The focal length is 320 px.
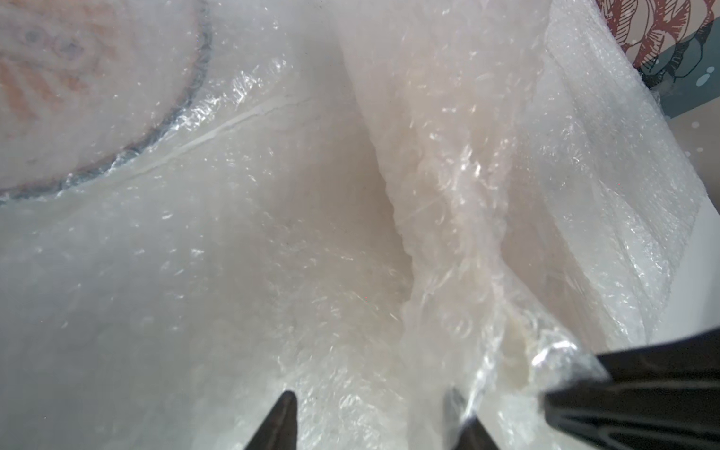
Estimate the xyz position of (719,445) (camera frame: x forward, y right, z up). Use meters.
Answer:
(0.070, 0.082, -0.047)

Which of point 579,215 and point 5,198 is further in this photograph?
point 579,215

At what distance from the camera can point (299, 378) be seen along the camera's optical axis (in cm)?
15.7

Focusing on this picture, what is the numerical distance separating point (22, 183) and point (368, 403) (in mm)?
179

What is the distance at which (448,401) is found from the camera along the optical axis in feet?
0.296

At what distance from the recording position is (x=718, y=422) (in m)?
0.069

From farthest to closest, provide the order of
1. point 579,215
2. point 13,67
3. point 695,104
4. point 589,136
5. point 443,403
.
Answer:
point 695,104, point 589,136, point 579,215, point 13,67, point 443,403

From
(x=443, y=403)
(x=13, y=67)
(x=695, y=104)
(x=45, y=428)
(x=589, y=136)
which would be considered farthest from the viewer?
(x=695, y=104)

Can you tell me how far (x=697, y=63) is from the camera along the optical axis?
41.2 centimetres

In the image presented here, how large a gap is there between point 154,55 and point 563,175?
0.321m

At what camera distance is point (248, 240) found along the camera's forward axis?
165mm

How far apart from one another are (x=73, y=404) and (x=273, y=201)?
111 millimetres

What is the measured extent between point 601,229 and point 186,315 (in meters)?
0.338

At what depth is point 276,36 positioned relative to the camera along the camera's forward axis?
0.676ft

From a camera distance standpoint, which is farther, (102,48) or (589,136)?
(589,136)

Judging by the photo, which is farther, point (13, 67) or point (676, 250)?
point (676, 250)

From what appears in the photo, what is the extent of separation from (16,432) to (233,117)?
14.9cm

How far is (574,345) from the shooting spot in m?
0.090

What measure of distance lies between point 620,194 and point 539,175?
0.394 feet

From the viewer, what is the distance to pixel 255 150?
179 millimetres

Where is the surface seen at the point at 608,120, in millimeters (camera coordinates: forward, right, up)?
(346, 277, 110)

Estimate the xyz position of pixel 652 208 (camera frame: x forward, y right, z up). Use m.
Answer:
(0.337, 0.319, 0.017)

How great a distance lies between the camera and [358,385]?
0.549 feet
